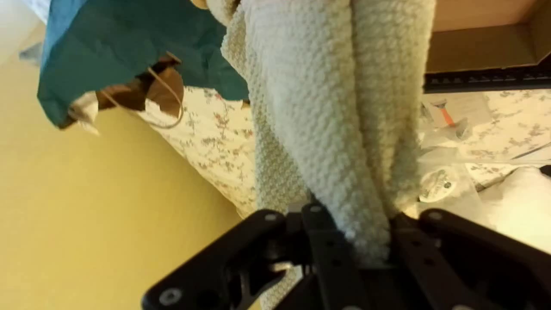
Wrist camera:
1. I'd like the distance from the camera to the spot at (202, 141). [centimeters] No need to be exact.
About 109 cm
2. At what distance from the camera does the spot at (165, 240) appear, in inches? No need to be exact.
About 49 in
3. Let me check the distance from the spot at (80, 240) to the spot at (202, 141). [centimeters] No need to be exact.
About 46 cm
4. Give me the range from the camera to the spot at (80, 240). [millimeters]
About 906 mm
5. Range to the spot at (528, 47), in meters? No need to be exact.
About 0.56 m
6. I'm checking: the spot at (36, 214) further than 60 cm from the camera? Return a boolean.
True
